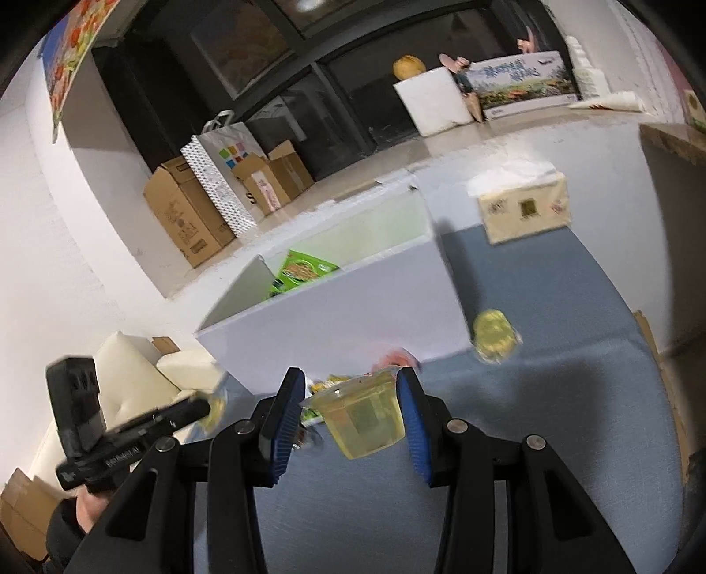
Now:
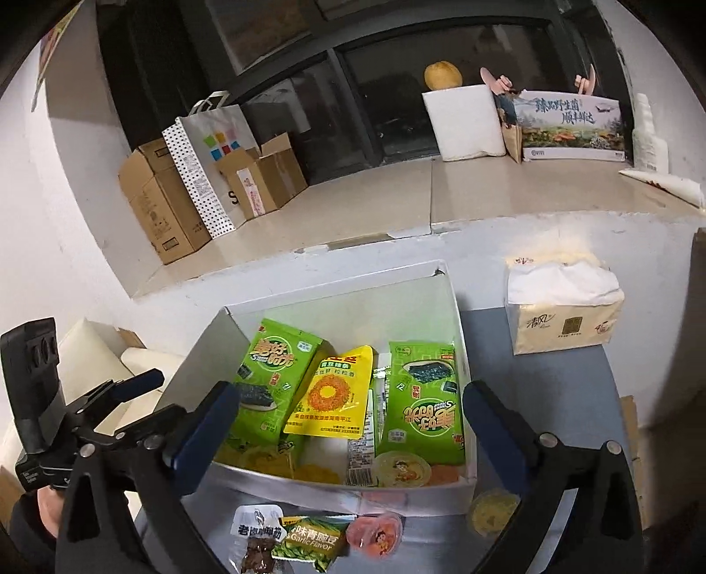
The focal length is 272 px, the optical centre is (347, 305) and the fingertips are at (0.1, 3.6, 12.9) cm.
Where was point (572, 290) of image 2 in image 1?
[515, 178]
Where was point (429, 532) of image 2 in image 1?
[444, 370]
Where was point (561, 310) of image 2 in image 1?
[511, 194]
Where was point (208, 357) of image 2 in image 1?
[245, 288]
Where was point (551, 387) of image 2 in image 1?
[526, 258]
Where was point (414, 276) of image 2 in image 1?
[396, 194]
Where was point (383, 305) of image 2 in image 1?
[378, 221]
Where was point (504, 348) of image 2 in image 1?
[483, 244]
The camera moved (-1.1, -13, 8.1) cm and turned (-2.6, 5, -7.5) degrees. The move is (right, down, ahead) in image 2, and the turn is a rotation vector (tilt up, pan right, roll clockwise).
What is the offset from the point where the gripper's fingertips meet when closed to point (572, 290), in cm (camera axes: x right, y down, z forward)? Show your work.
In image 1: (515, 178)
Lens distortion: too large to triangulate
Depth by eye ≈ 19.5 cm
Right of the camera ≈ 21.7 cm
Down from the camera ≈ -1.4 cm
Offset = (right, down, depth) − fingertips = (21.7, -1.4, 19.5) − (0.1, 3.6, 12.9) = (21.6, -5.0, 6.6) cm
Is that point where the fingertips would close? no
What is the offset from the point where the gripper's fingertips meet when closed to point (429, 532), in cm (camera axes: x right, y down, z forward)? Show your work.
In image 1: (444, 370)
Lens distortion: too large to triangulate
Depth by eye ≈ 16.0 cm
Right of the camera ≈ 6.8 cm
Down from the camera ≈ 18.9 cm
Offset = (right, down, depth) − fingertips = (6.8, 18.9, 16.0) − (0.1, 3.6, 12.9) = (6.7, 15.3, 3.1) cm
Is that point where the fingertips would close? no
